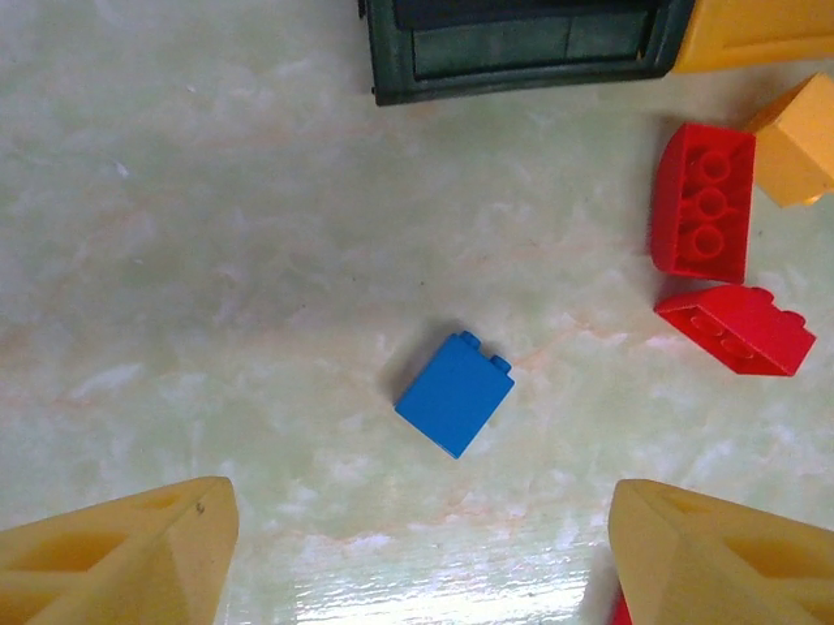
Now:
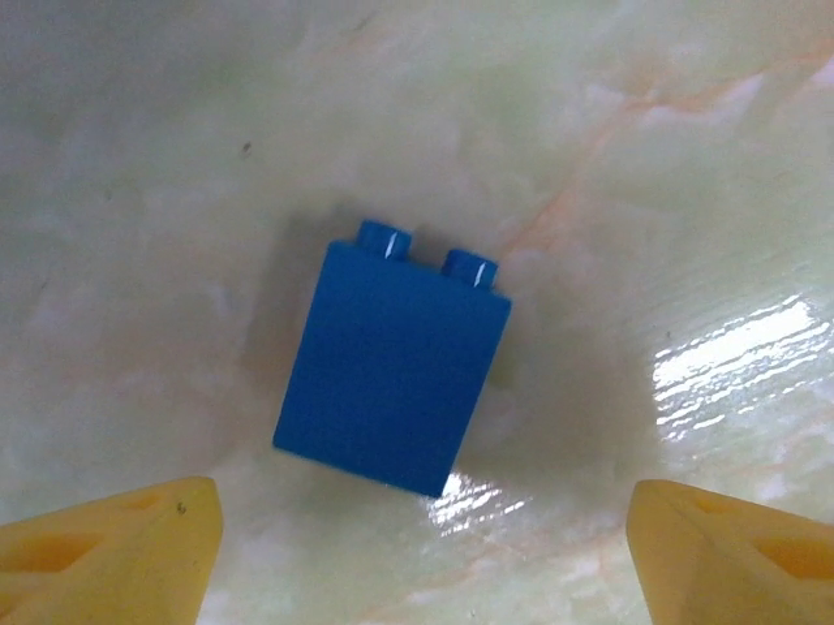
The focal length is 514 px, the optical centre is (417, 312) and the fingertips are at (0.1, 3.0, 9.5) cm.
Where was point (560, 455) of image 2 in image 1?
[508, 469]
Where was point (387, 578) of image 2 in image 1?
[402, 511]
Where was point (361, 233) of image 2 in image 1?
[463, 334]
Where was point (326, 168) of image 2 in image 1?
[451, 305]
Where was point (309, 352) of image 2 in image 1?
[427, 374]
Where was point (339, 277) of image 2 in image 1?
[451, 347]
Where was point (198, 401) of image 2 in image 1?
[350, 383]
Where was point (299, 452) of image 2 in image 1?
[406, 416]
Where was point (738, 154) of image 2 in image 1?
[613, 360]
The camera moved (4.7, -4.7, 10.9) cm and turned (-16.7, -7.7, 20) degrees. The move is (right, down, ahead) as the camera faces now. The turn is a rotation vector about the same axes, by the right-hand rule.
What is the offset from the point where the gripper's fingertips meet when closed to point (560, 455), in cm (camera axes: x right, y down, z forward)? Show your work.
Match in image 1: (508, 469)
Lens distortion: small
Corrected for the turn = (508, 469) rotated by (16.7, 7.7, -20) degrees = (599, 268)
Shift in y = 268 - 455 = -187 px
Pixels from centre = 268 - 312 = -44 px
Depth = (focal length * move down - pixels from centre * move ahead) / shift = (514 * (-4.7) - (-44) * 10.9) / (-187) = (-2415.8 - (-479.6)) / (-187) = -1936.2 / (-187) = 10.4 cm
Right of the camera = (x - centre x) * depth / focal length = (560 - 417) * 10.4 / 514 = 2.9 cm
Down from the camera = (y - centre y) * depth / focal length = (455 - 312) * 10.4 / 514 = 2.9 cm
From the fingertips = (right, down, depth) - fingertips = (2.9, 2.9, 10.4) - (0.1, 3.0, 9.5) = (2.8, -0.1, 0.9) cm
Would closing now pinch that exact spot? maybe
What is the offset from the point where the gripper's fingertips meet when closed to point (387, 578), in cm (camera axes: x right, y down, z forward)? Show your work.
Match in image 1: (402, 511)
Lens distortion: small
Corrected for the turn = (402, 511) rotated by (16.7, 7.7, -20) degrees = (510, 338)
Shift in y = 338 - 578 = -240 px
Pixels from centre = 338 - 312 = 26 px
Depth = (focal length * move down - pixels from centre * move ahead) / shift = (514 * (-4.7) - 26 * 10.9) / (-240) = (-2415.8 - 283.4) / (-240) = -2699.2 / (-240) = 11.2 cm
Right of the camera = (x - centre x) * depth / focal length = (387 - 417) * 11.2 / 514 = -0.7 cm
Down from the camera = (y - centre y) * depth / focal length = (578 - 312) * 11.2 / 514 = 5.8 cm
From the fingertips = (right, down, depth) - fingertips = (-0.7, 5.8, 11.2) - (0.1, 3.0, 9.5) = (-0.8, 2.8, 1.7) cm
Would closing now pinch that exact spot? no
